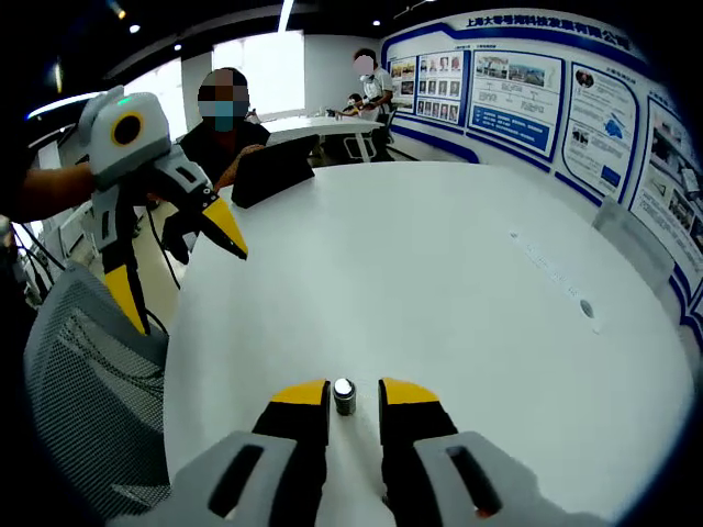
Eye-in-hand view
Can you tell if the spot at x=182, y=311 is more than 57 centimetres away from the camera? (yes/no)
no
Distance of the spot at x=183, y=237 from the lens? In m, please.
0.703 metres
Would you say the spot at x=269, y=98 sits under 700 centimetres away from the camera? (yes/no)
yes
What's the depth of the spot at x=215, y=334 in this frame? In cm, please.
22.4 centimetres
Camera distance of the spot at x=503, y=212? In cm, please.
46.5 centimetres
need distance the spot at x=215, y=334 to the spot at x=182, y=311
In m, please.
0.076 metres
